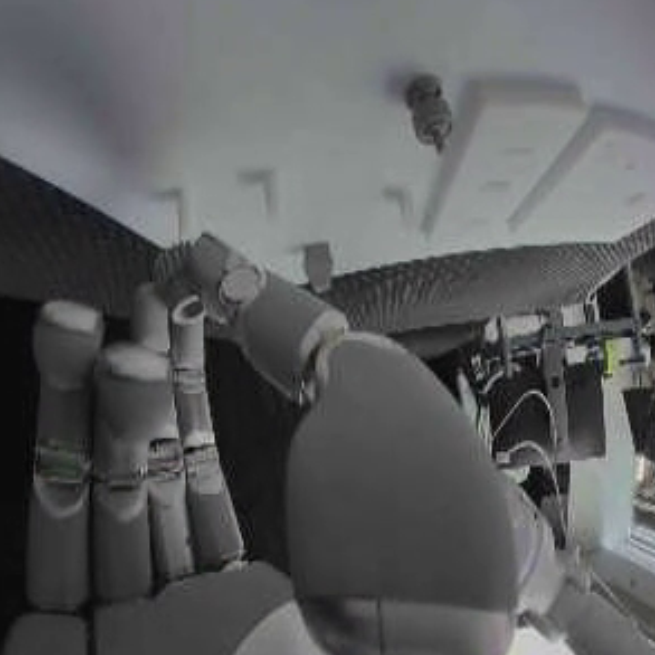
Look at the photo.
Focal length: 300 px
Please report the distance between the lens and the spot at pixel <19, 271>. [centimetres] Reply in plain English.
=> 12.6 cm or so.
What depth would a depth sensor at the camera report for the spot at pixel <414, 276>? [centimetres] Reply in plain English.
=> I'd say 31.6 cm.
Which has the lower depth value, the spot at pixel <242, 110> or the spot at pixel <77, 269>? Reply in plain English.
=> That's the spot at pixel <242, 110>.
